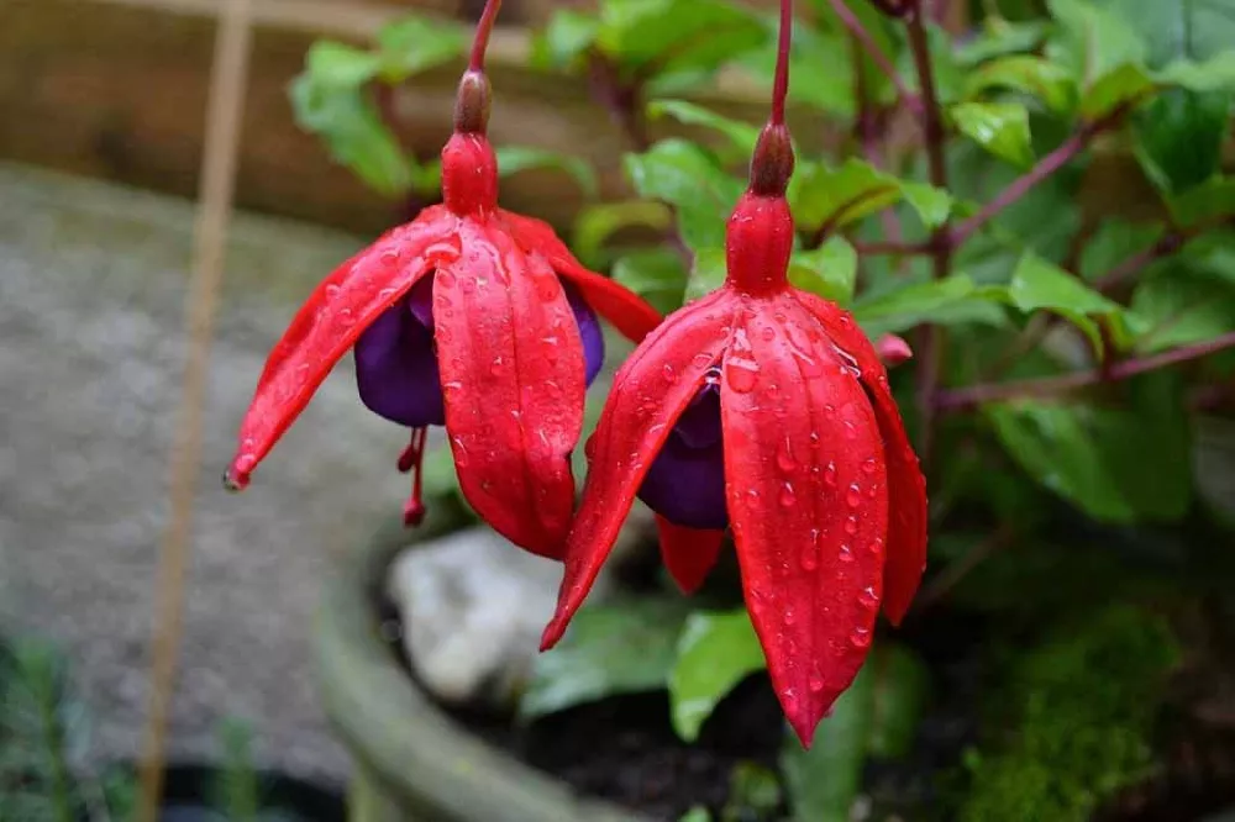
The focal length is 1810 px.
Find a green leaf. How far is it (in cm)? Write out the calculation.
Location: (1103, 454)
Edge pixels: (987, 415), (1189, 477)
Apparent size = √((1189 − 987)² + (477 − 415)²) = 211 px
Real size ≈ 3.0 cm
Distance = focal length × real size / apparent size = 1810 × 3.0 / 211 = 25.7 cm
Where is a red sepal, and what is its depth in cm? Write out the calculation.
Location: (802, 505)
Edge pixels: (783, 294), (809, 742)
Apparent size = √((809 − 783)² + (742 − 294)²) = 449 px
Real size ≈ 3.9 cm
Distance = focal length × real size / apparent size = 1810 × 3.9 / 449 = 15.7 cm
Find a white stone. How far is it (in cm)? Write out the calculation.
Location: (481, 610)
Edge pixels: (409, 657), (644, 509)
Apparent size = √((644 − 409)² + (657 − 509)²) = 278 px
Real size ≈ 4.3 cm
Distance = focal length × real size / apparent size = 1810 × 4.3 / 278 = 28.0 cm
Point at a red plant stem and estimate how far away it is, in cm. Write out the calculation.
Location: (1034, 175)
Edge pixels: (949, 243), (1125, 105)
Apparent size = √((1125 − 949)² + (243 − 105)²) = 224 px
Real size ≈ 2.8 cm
Distance = focal length × real size / apparent size = 1810 × 2.8 / 224 = 22.6 cm
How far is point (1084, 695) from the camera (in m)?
0.267
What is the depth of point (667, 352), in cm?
16.0
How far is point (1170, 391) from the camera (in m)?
0.261
